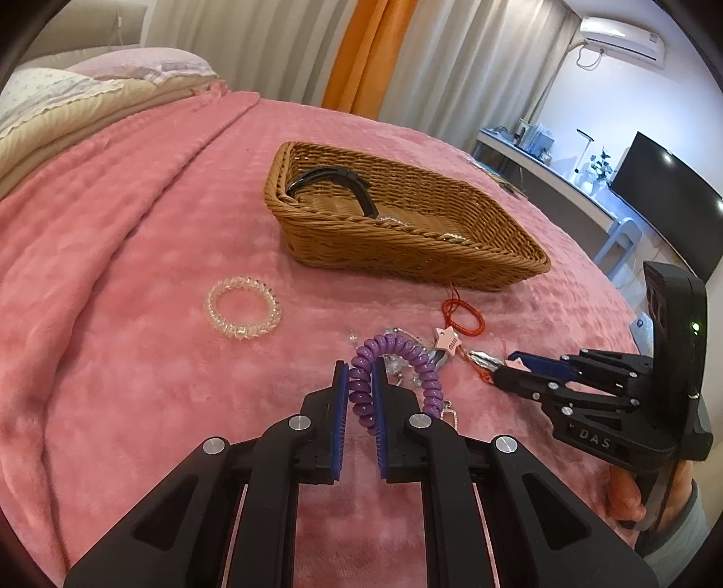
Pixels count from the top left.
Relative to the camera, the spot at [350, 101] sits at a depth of 153.4 cm.
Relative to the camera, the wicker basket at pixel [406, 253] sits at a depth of 20.6 cm.
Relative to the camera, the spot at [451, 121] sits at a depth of 176.2 cm.
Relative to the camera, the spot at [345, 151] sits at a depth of 29.6 cm.
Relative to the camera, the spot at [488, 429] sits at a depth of 15.4 cm.
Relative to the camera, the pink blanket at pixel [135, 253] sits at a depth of 16.4 cm.
